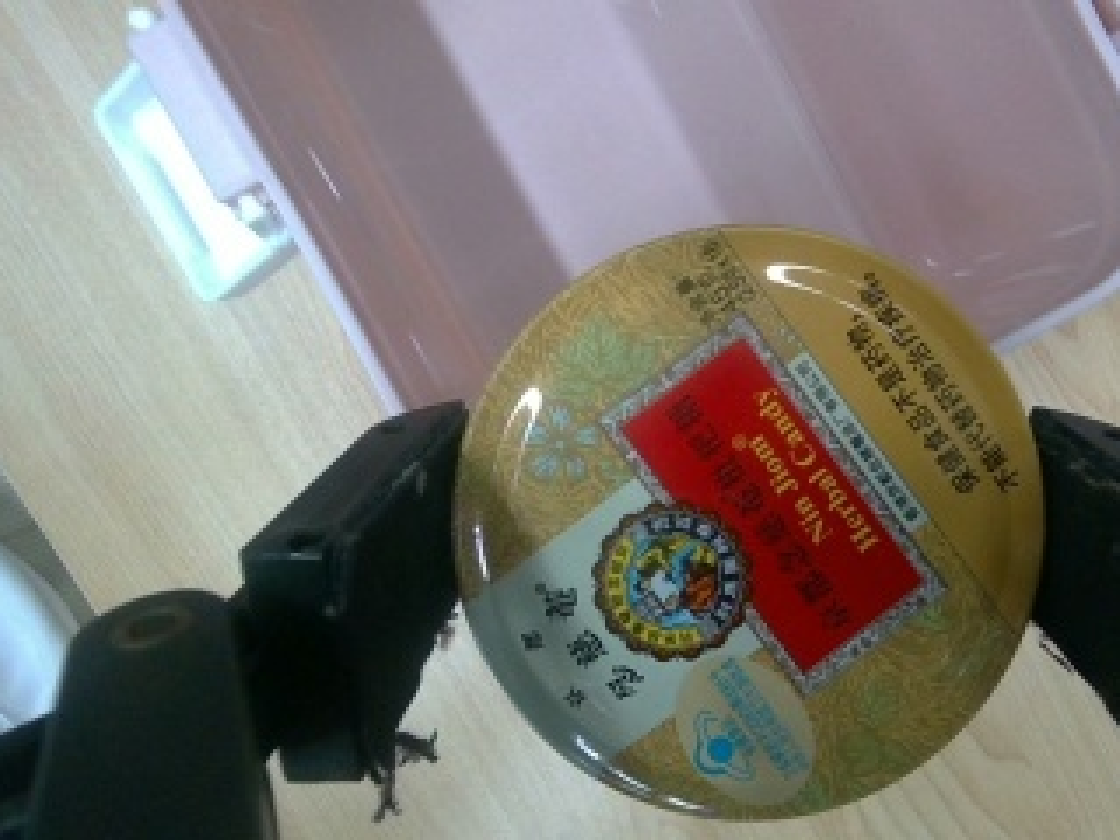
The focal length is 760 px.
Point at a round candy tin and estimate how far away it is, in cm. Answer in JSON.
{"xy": [750, 519], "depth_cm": 8.3}
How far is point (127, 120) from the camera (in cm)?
15.2
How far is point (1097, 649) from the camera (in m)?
0.08
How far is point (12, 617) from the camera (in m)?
0.29
